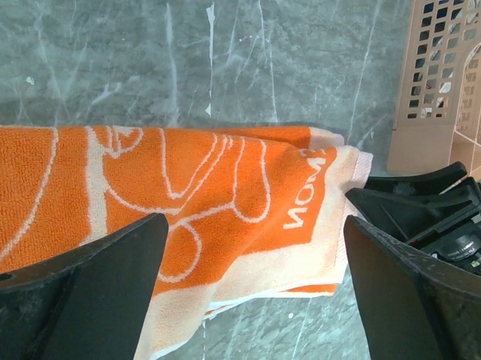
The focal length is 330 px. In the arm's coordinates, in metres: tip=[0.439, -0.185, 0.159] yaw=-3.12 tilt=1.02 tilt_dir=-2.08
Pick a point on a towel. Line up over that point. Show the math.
Towel: at (175, 187)
Where the gripper would land: (156, 196)
Offset right in the image ≈ 0.016 m
Offset up in the image ≈ 0.006 m
Image right, in the arm's axes = (cos(yaw), sin(yaw)) = (cos(-3.12), sin(-3.12)) = (-1.000, -0.022)
Image up, in the arm's axes = (-sin(yaw), cos(yaw)) = (0.022, -1.000)
Move = offset right × image right + offset up × image up = 0.016 × (-1.000, -0.022) + 0.006 × (0.022, -1.000) = (-0.016, -0.006) m
New position = tip + move = (0.439, -0.185) + (-0.016, -0.006) = (0.423, -0.191) m
Length of the move = √((-0.016)² + (-0.006)²) = 0.017 m
Lined up before moving (within 0.02 m)? 0.017 < 0.02, so yes
